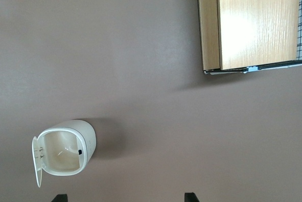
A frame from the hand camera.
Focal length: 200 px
What lateral offset separates the lid @ (38, 162) from the gripper's fingertips?
0.246m left.
In the direction the gripper is pointing, how far off is the lid @ (38, 162)?
0.320m.
